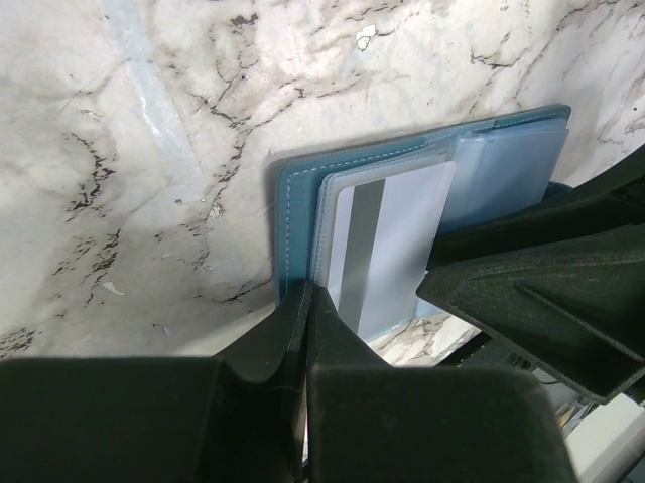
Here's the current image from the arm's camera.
Query: The small flat blue card holder at (x=294, y=201) or pixel (x=45, y=131), farther from camera?
Result: the small flat blue card holder at (x=294, y=201)
Query: how far away is pixel (x=168, y=342) from the camera in this shot
Roughly is fine.
Result: around 0.13 metres
Query: distance pixel (x=602, y=321) and the small flat blue card holder at (x=294, y=201)
Roughly is fine.
Result: around 0.12 metres
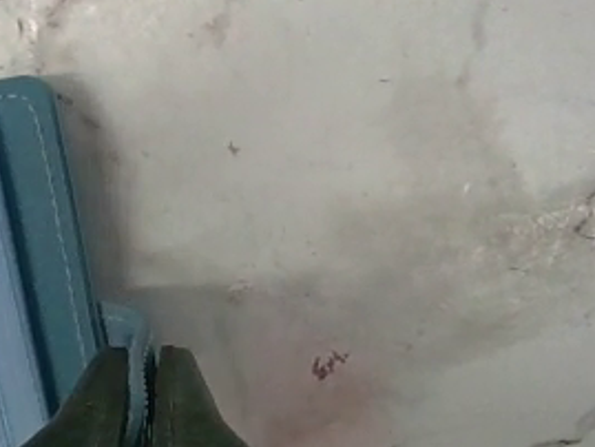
Query: how far away is pixel (x=197, y=403) from the camera in this shot
Roughly is fine.
Result: around 0.11 metres
Query: distance pixel (x=197, y=403) and pixel (x=425, y=89)
Roughly is fine.
Result: around 0.07 metres
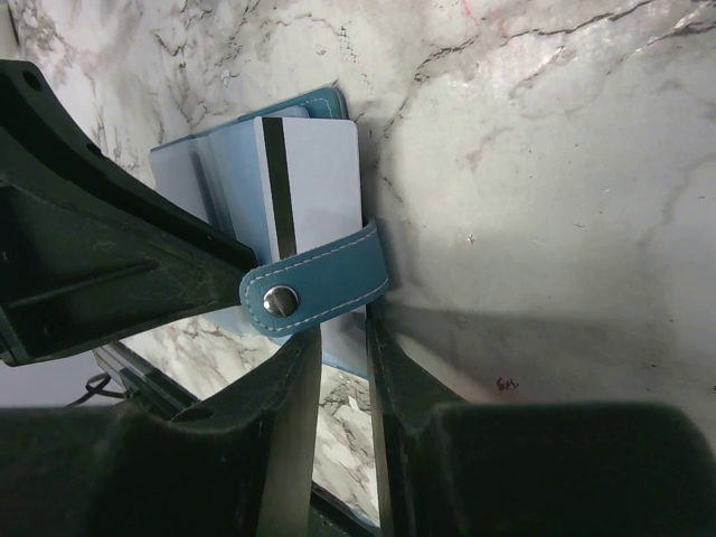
Query: how far away is the snap strap at (x=314, y=292) from the camera in this shot
Roughly is fine.
Result: around 0.13 metres
Query: distance the snap strap at (x=314, y=292) and pixel (x=467, y=130)
Roughly is fine.
Result: around 0.06 metres
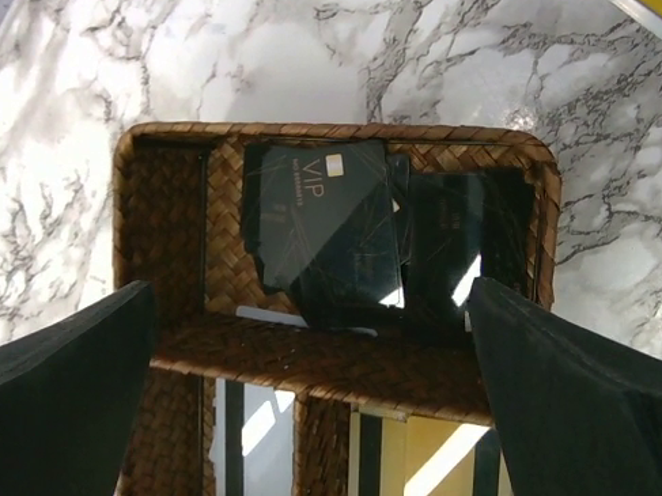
Query: how far away is pixel (x=579, y=132) from the camera in this shot
Roughly is fine.
Result: around 0.25 metres
Query: distance the brown tray at (x=343, y=362) and pixel (x=566, y=295)
Roughly is fine.
Result: around 0.12 metres
